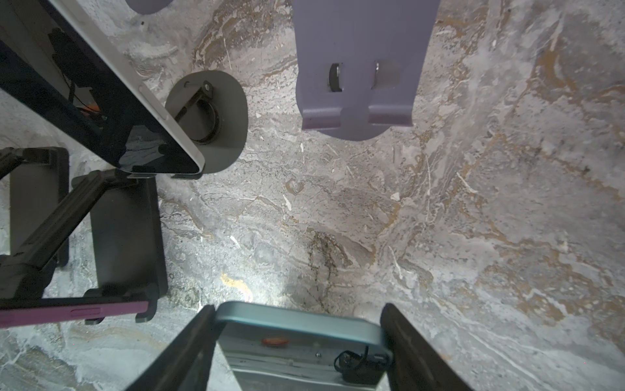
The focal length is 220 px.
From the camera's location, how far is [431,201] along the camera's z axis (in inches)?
6.00

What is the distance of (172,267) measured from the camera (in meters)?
0.197

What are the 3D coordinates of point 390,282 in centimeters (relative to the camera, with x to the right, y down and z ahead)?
(6.5, 6.0, 15.7)

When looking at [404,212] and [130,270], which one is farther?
[130,270]

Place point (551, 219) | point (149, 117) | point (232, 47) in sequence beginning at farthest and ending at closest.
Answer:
1. point (232, 47)
2. point (551, 219)
3. point (149, 117)

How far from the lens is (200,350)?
77 millimetres

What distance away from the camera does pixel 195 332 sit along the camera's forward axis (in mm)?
76

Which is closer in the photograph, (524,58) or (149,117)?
(149,117)

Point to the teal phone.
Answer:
(290,358)

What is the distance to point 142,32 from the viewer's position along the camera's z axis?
205mm

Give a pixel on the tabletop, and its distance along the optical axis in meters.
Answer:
[423, 203], 0.153 meters

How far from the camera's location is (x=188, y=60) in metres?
0.194

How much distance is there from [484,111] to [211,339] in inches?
7.83

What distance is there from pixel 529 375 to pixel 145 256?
294 mm

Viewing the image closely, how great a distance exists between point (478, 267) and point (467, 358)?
57 mm

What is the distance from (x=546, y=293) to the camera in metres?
0.138

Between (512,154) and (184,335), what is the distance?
203 millimetres

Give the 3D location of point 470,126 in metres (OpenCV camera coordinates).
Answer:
(0.116, -0.042, 0.147)

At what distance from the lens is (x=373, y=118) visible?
120 mm
